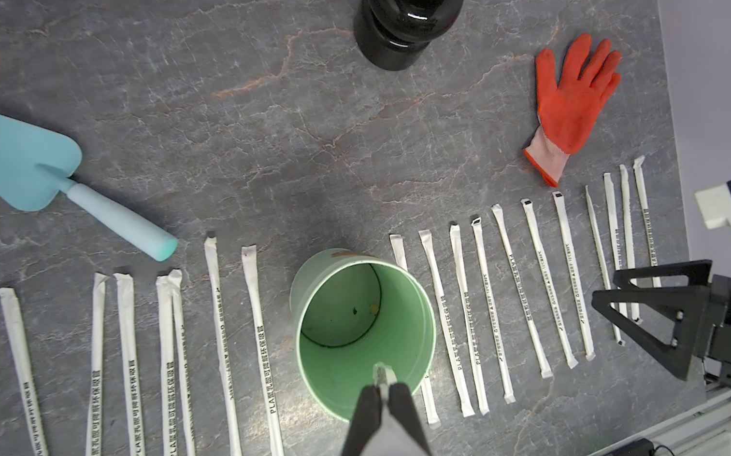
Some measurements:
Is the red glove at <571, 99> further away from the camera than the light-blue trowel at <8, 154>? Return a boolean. True
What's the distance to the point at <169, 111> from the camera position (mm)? 346 mm
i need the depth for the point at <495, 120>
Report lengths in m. 0.439 m
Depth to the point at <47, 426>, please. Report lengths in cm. 31.9 cm
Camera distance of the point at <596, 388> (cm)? 47.3 cm
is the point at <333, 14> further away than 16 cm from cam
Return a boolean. True
